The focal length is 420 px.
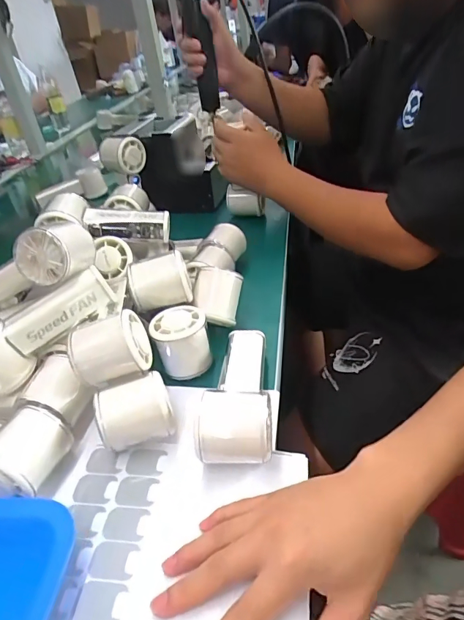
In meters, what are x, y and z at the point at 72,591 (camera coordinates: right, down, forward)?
(-0.108, 0.191, 0.287)

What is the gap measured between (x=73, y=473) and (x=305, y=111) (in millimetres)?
732

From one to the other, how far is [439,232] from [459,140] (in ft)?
0.37

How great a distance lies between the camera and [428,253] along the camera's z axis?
533 millimetres

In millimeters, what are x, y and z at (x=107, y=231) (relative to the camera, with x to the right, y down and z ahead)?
(-152, -95, 513)

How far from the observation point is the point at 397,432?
0.32m

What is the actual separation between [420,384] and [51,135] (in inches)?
65.13

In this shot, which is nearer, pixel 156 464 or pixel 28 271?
pixel 156 464

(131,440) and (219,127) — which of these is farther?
(219,127)

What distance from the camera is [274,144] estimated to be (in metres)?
0.65

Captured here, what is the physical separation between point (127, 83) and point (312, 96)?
174.8 centimetres

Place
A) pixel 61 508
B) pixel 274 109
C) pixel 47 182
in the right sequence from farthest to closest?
pixel 47 182, pixel 274 109, pixel 61 508

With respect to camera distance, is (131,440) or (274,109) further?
(274,109)

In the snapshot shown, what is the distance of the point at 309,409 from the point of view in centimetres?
65.4

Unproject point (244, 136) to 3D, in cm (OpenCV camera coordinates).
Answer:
(1.8, -26.3, 64.0)

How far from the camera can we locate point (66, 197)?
1.697ft

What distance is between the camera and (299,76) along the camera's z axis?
191.9 cm

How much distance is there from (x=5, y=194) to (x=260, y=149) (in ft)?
3.18

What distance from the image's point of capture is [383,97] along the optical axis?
0.74 metres

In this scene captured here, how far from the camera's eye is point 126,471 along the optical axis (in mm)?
357

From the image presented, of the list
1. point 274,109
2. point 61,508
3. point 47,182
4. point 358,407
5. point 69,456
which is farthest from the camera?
point 47,182

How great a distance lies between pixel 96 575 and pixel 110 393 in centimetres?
13.7

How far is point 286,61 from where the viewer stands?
2340 mm
